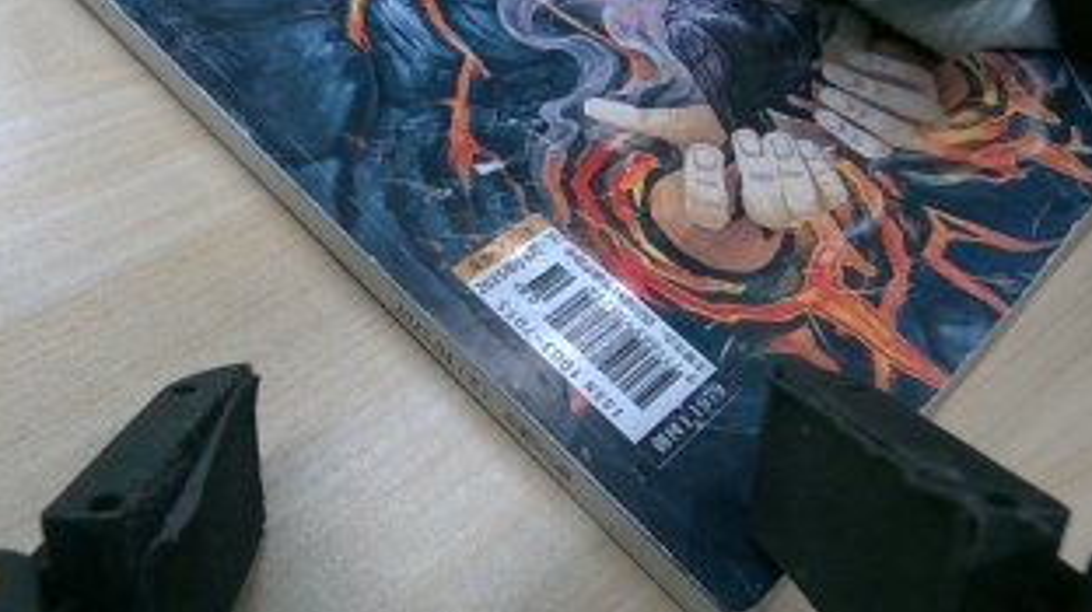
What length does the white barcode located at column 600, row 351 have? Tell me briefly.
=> I make the white barcode located at column 600, row 351 about 1.6 inches.
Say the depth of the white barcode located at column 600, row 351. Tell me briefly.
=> I'd estimate 4.6 inches.
